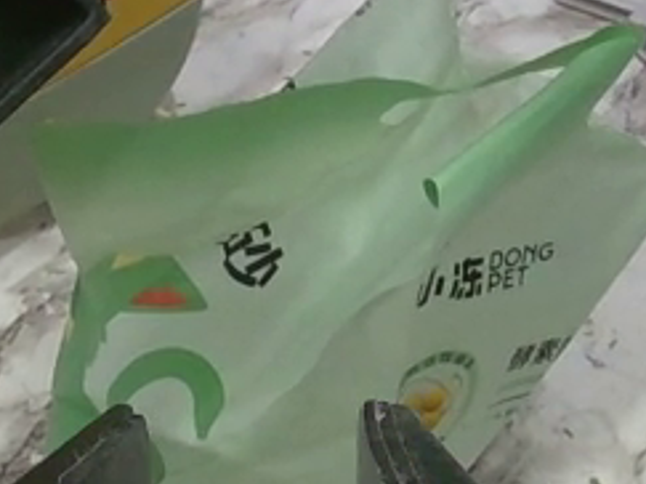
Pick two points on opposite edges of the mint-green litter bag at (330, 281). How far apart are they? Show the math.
Real size ≈ 24.2 cm
Opposite edges: (55, 405), (637, 143)
Apparent size = √((637 − 55)² + (405 − 143)²) = 638 px
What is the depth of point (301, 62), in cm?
65.9
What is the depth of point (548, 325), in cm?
37.3
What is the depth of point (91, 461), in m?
0.12
